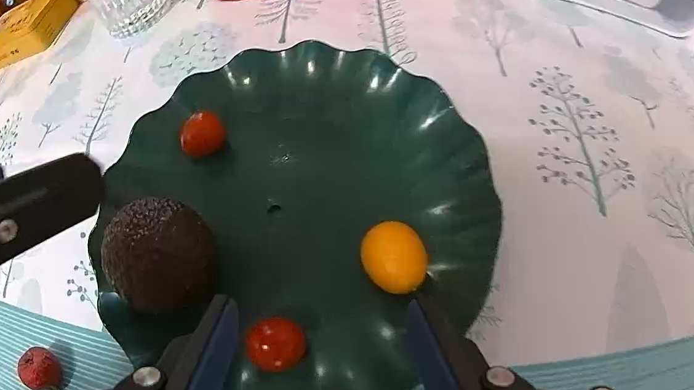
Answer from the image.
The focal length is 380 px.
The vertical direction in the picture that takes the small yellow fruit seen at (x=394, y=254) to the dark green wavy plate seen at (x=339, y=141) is up.
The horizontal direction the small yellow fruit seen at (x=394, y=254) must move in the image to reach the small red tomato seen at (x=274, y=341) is left.
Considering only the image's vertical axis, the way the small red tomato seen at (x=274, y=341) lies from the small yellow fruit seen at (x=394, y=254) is down.
